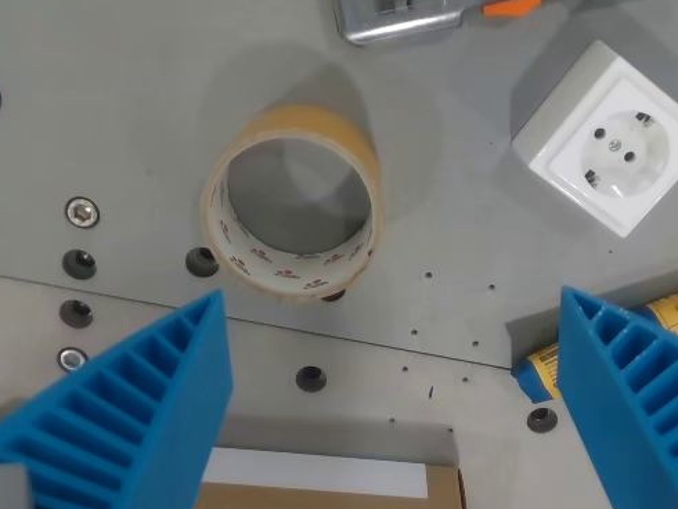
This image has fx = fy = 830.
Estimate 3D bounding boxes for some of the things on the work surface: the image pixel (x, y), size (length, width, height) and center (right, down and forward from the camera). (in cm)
tape roll: [280, 274]; [8.6, 8.3, 5.1]; [-2.0, -2.8, 41.9] cm

